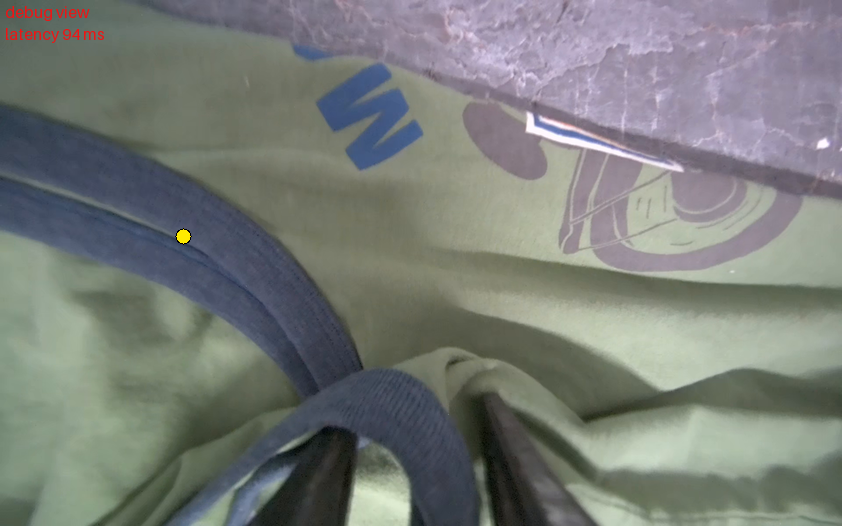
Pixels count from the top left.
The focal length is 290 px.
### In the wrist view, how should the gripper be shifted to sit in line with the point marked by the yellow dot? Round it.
8 cm left; 5 cm up.

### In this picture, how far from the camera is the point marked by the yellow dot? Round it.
10 cm.

